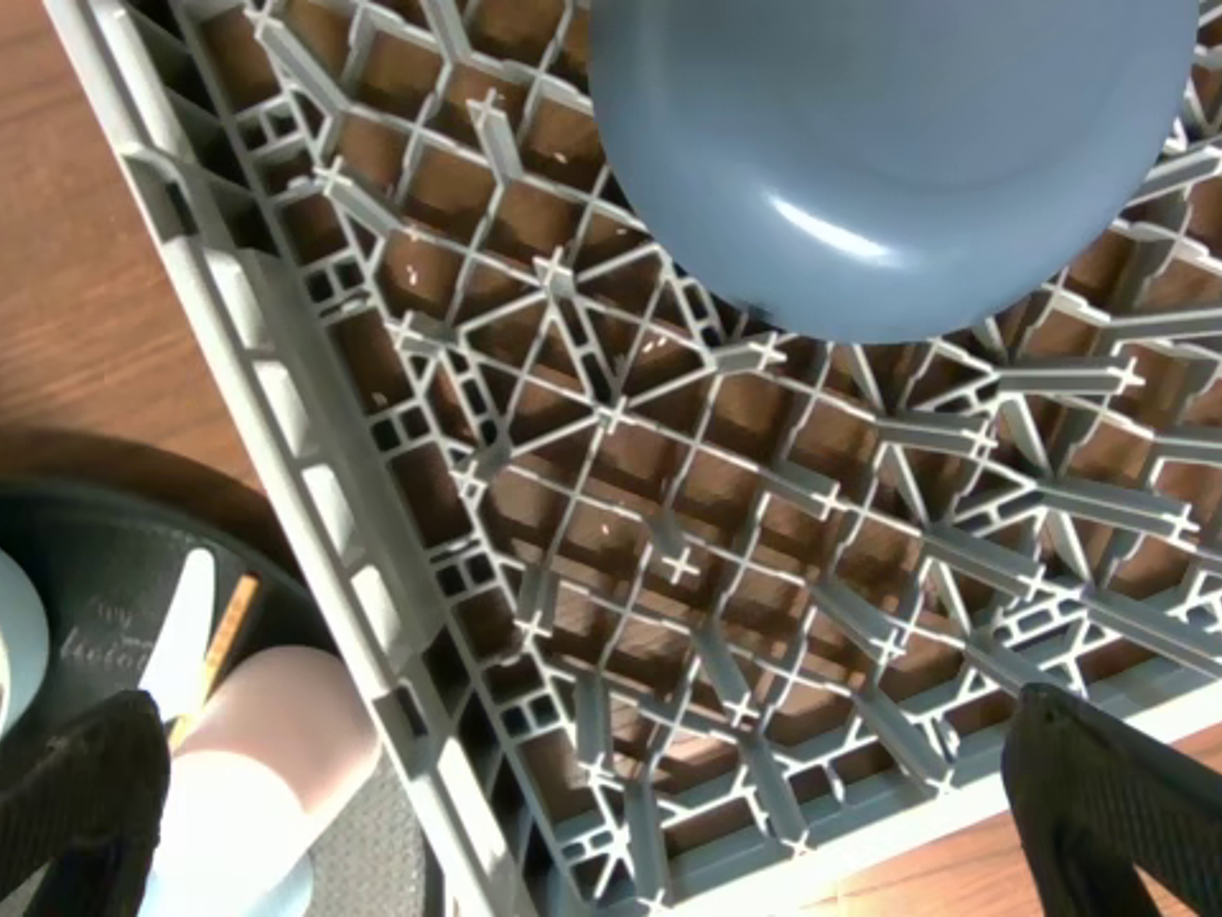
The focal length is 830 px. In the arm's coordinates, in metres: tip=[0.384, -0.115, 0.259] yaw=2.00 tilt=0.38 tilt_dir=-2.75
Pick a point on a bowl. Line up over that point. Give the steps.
Bowl: pixel (879, 154)
Going straight down, the gripper lands at: (580, 507)
Gap right in the image ≈ 0.088 m
Gap up in the image ≈ 0.117 m
Image right, in the arm's axes = (cos(yaw), sin(yaw)) = (cos(2.00), sin(2.00)) = (-0.416, 0.909)
Image up, in the arm's axes = (-sin(yaw), cos(yaw)) = (-0.909, -0.416)
Move = gap right × image right + gap up × image up = 0.088 × (-0.416, 0.909) + 0.117 × (-0.909, -0.416) = (-0.143, 0.031) m
Target = tip + move = (0.384, -0.115) + (-0.143, 0.031) = (0.241, -0.084) m
Length of the move = √((-0.143)² + 0.031²) = 0.146 m
Lined up before moving (within 0.02 m)? 0.146 ≥ 0.02, so no
